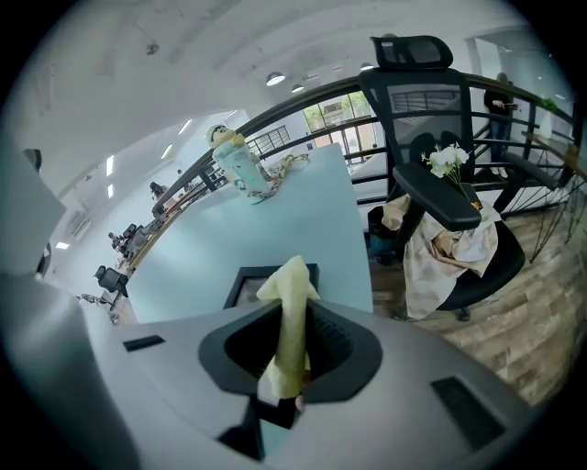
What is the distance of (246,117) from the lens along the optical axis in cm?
395.7

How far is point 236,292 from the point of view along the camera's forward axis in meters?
0.163

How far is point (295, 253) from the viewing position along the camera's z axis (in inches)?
7.25

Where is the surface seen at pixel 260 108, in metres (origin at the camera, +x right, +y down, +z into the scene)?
(-1.238, -4.747, 4.256)

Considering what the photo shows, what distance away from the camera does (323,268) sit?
0.499 feet

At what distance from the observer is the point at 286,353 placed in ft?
0.251

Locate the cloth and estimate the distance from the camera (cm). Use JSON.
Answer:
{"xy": [289, 290], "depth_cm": 9.6}

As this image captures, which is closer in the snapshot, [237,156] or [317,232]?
[317,232]

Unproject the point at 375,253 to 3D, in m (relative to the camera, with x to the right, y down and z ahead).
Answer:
(0.540, 0.156, 0.804)

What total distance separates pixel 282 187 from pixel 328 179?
136mm

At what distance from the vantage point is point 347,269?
0.139 m

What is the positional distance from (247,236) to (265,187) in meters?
0.147

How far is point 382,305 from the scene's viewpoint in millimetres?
642

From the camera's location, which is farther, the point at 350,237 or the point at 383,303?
the point at 383,303

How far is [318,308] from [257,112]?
20.547 feet

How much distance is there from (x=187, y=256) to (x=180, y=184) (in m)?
1.407

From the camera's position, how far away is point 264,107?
4.360m

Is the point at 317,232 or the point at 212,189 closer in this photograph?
the point at 317,232
